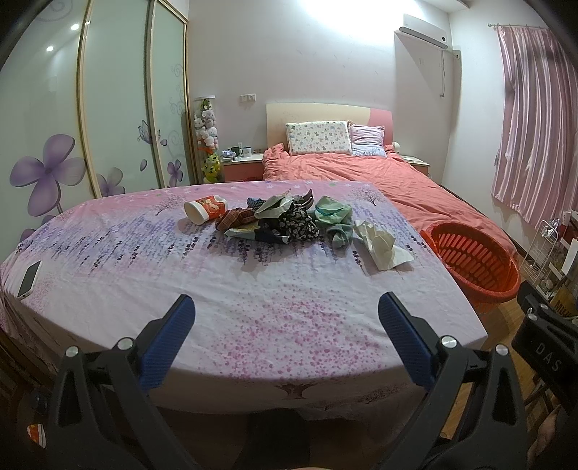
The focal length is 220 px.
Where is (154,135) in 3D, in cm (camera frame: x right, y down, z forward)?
(-107.3, -81.4, 142.4)

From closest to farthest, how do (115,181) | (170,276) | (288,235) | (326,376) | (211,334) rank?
(326,376), (211,334), (170,276), (288,235), (115,181)

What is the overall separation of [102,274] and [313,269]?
0.392 meters

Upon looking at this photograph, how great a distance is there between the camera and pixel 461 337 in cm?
20.6

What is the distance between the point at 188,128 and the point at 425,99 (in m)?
3.043

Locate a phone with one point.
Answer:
[29,278]

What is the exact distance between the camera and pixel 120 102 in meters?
0.934

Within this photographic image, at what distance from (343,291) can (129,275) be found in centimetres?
35.5

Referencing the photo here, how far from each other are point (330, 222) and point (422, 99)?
3.050 meters

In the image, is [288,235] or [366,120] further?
[366,120]

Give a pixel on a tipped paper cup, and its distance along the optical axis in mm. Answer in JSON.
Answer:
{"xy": [205, 211], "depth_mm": 448}

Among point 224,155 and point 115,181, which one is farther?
point 224,155

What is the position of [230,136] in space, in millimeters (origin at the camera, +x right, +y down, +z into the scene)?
(-657, -1145, 2300)

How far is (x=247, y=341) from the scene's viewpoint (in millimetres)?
231

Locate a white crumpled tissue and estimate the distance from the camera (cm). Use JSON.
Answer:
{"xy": [379, 242], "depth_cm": 33.7}

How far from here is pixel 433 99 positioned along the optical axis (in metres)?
2.140

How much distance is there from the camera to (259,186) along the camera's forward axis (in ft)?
2.165

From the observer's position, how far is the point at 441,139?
2449 millimetres

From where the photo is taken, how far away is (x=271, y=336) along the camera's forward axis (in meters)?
0.239

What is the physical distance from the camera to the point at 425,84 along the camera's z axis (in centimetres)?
202.6
